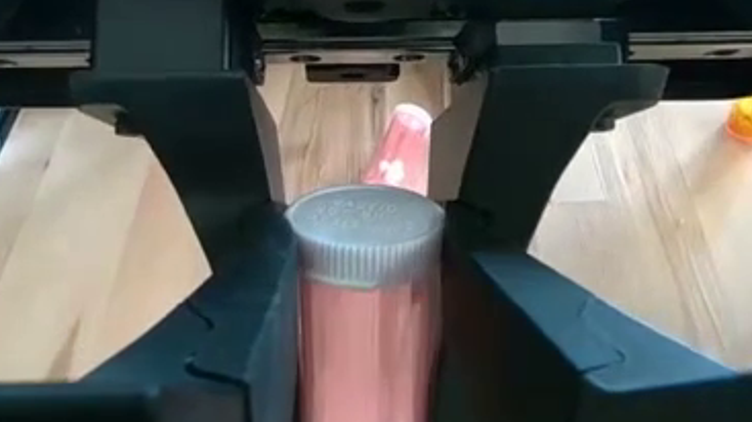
the orange bottle near (744, 121) forward separation from the jaw tips along the approach axis (inches) = 10.7
the orange bottle near (744, 121) side relative to gripper (left/right) = right
offset from gripper axis to the pink bottle near (367, 228) (inches) = 0.1 to the left, 0.2 up
the pink bottle near (367, 228) depth estimate (inches) = 4.0
